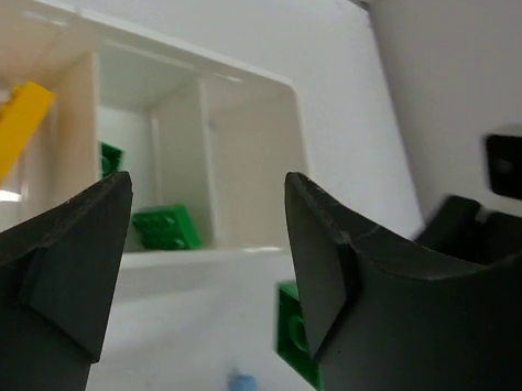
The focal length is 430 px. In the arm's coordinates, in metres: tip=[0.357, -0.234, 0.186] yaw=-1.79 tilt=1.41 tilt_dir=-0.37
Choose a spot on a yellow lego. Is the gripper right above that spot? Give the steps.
Yellow lego: at (6, 137)
Spot straight below the gripper: (26, 256)
Offset right in the image ≈ -0.036 m
Offset up in the image ≈ 0.059 m
Image right, in the arm's axes = (cos(yaw), sin(yaw)) = (cos(-1.79), sin(-1.79)) = (-0.217, -0.976)
Image up, in the arm's axes = (-sin(yaw), cos(yaw)) = (0.976, -0.217)
Move = offset right · image right + offset up · image up = -0.036 · (-0.217, -0.976) + 0.059 · (0.976, -0.217) = (0.065, 0.022) m
Target = tip + move = (0.357, -0.234) + (0.065, 0.022) = (0.422, -0.212) m
Distance to move = √(0.065² + 0.022²) = 0.069 m
Lined up (within 0.02 m)? 0.069 ≥ 0.02, so no
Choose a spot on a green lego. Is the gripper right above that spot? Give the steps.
Green lego: at (165, 227)
Spot straight below the gripper: (26, 256)
Offset right in the image ≈ 0.068 m
Offset up in the image ≈ 0.020 m
Image right, in the arm's axes = (cos(yaw), sin(yaw)) = (cos(-1.79), sin(-1.79)) = (-0.217, -0.976)
Image up, in the arm's axes = (-sin(yaw), cos(yaw)) = (0.976, -0.217)
Move = offset right · image right + offset up · image up = 0.068 · (-0.217, -0.976) + 0.020 · (0.976, -0.217) = (0.005, -0.071) m
Target = tip + move = (0.357, -0.234) + (0.005, -0.071) = (0.362, -0.305) m
Distance to move = √(0.005² + (-0.071)²) = 0.071 m
Lined up (within 0.02 m)? 0.071 ≥ 0.02, so no
